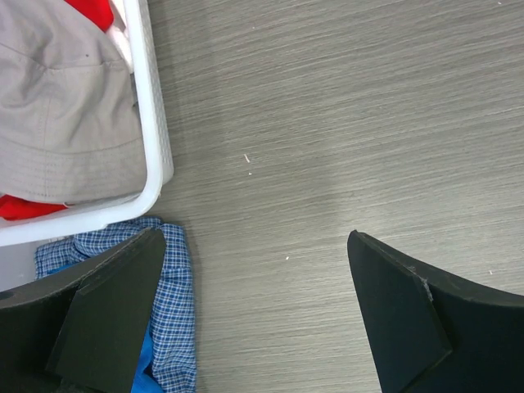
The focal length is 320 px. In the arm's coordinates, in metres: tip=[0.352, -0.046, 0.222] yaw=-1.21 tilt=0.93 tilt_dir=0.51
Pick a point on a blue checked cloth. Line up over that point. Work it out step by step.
Blue checked cloth: pixel (173, 368)
Going straight down, the gripper lands at: (293, 221)
Error right in the image ≈ -0.129 m
Error up in the image ≈ -0.160 m
Image right, in the arm's axes = (cos(yaw), sin(yaw)) = (cos(-1.21), sin(-1.21)) = (0.353, -0.936)
Image up, in the arm's axes = (-sin(yaw), cos(yaw)) = (0.936, 0.353)
Move = error right · image right + error up · image up = -0.129 · (0.353, -0.936) + (-0.160) · (0.936, 0.353) = (-0.195, 0.064) m
New position = tip + move = (0.352, -0.046) + (-0.195, 0.064) = (0.157, 0.018) m
Distance to move = √((-0.195)² + 0.064²) = 0.205 m
Lined up before the move (within 0.02 m)? 0.205 ≥ 0.02, so no
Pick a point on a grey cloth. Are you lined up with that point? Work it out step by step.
Grey cloth: pixel (71, 145)
Going straight down, the gripper lands at: (293, 221)
Error right in the image ≈ -0.197 m
Error up in the image ≈ 0.073 m
Image right, in the arm's axes = (cos(yaw), sin(yaw)) = (cos(-1.21), sin(-1.21)) = (0.353, -0.936)
Image up, in the arm's axes = (-sin(yaw), cos(yaw)) = (0.936, 0.353)
Move = error right · image right + error up · image up = -0.197 · (0.353, -0.936) + 0.073 · (0.936, 0.353) = (-0.001, 0.210) m
New position = tip + move = (0.352, -0.046) + (-0.001, 0.210) = (0.351, 0.164) m
Distance to move = √((-0.001)² + 0.210²) = 0.210 m
Lined up (within 0.02 m)? 0.210 ≥ 0.02, so no
